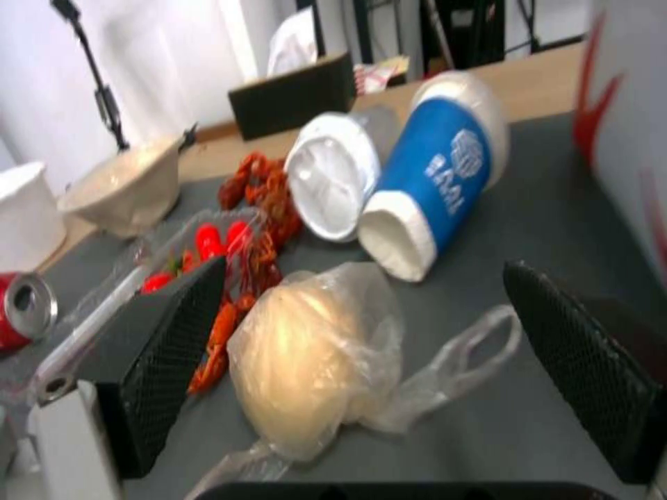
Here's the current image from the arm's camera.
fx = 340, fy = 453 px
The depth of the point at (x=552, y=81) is 45.8cm.
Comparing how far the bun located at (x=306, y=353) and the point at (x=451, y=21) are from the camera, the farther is the point at (x=451, y=21).
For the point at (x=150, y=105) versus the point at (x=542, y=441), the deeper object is the point at (x=150, y=105).
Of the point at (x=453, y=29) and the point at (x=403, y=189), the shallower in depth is the point at (x=403, y=189).
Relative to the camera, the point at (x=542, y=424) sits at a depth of 16.2cm.
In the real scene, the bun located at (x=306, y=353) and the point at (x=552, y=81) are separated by 47.6cm, point to point.
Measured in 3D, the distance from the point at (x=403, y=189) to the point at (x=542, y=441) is 13.8cm.
